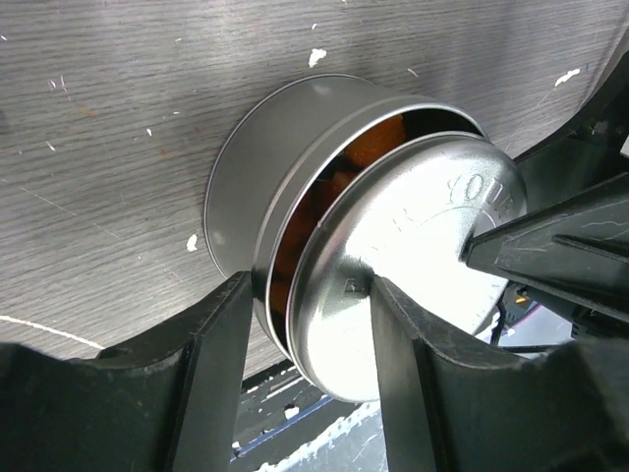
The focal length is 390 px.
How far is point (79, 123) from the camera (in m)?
0.14
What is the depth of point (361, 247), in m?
0.14
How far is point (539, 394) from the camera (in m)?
0.04
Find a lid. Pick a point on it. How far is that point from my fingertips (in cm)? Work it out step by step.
Where the fingertips would meet: pixel (309, 281), depth ≈ 14.9 cm
Lid: pixel (400, 225), depth ≈ 14.5 cm
Ahead = object depth - fingertip depth = 14.5 - 14.9 = -0.4 cm
Right of the fingertips ≈ 3.4 cm
Down from the fingertips ≈ -2.1 cm
Distance = √(ahead² + right² + down²) = √((-0.4)² + 3.4² + (-2.1)²) = 4.0 cm
